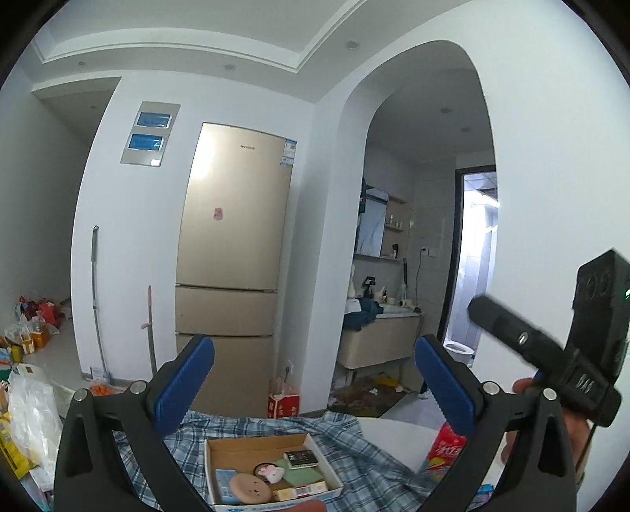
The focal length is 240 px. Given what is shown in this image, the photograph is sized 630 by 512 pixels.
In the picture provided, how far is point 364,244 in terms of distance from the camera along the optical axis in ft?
6.786

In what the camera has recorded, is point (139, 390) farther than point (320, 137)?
No

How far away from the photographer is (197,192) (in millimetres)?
1007

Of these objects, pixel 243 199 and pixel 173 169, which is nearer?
pixel 243 199

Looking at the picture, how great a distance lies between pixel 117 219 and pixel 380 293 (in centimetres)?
222.8

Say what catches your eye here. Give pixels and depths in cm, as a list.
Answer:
- cardboard box [252,445]: 41.7 cm
- plaid cloth [365,468]: 38.6 cm

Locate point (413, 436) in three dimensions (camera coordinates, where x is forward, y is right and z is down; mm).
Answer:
(511, 273, 476)

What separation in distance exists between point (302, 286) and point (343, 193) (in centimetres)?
65.2

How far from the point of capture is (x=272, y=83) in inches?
58.20

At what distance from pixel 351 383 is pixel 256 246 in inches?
64.77

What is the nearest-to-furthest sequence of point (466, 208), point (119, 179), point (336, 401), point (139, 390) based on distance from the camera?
point (139, 390), point (119, 179), point (336, 401), point (466, 208)

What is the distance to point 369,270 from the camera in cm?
211.7

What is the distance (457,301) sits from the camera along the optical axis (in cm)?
270.7

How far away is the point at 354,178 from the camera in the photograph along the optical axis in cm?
147.0

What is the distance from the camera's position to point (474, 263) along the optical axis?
8.615 feet

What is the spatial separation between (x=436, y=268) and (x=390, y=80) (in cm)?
159.8

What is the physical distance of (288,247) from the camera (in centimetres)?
181.1

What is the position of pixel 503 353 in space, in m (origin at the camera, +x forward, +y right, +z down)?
(0.469, 0.502, 0.235)
